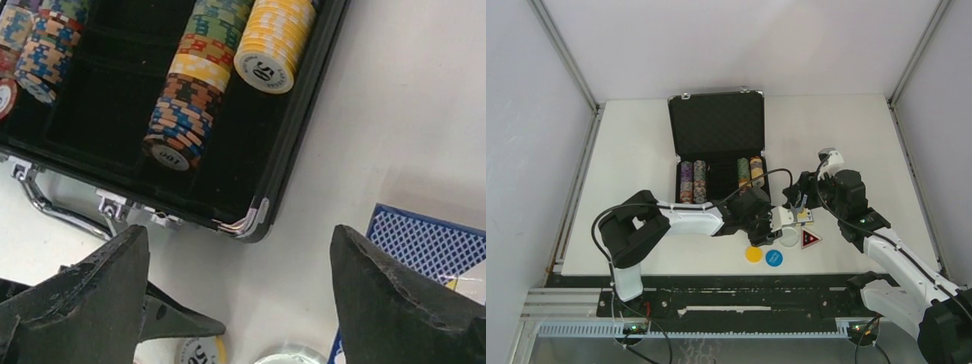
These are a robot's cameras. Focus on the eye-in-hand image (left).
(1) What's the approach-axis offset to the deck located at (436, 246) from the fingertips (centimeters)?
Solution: 4.4 cm.
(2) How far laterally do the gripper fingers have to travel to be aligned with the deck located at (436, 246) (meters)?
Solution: 0.096 m right.
